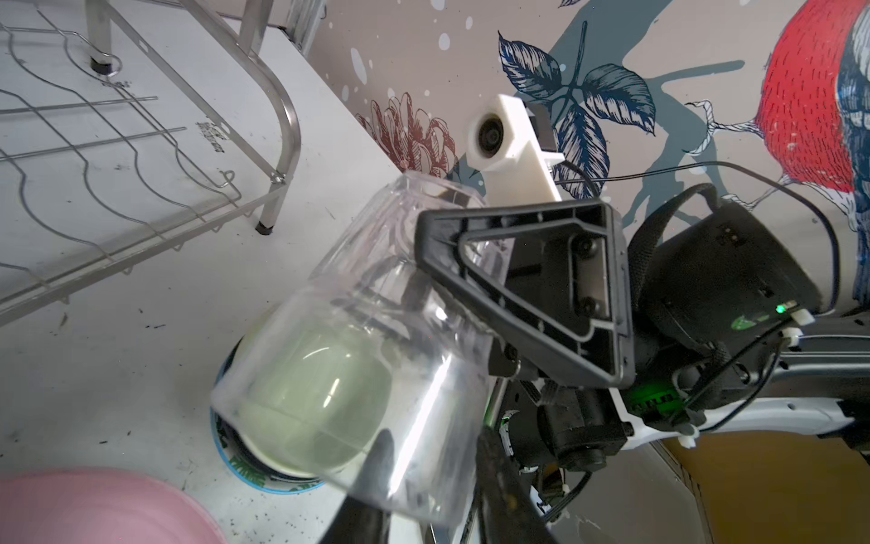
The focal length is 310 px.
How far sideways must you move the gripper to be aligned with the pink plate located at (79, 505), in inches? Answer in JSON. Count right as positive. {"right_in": -7.3}
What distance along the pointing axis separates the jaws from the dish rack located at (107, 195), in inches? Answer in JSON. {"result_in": 8.4}
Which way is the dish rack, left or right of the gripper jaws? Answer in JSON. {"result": "left"}
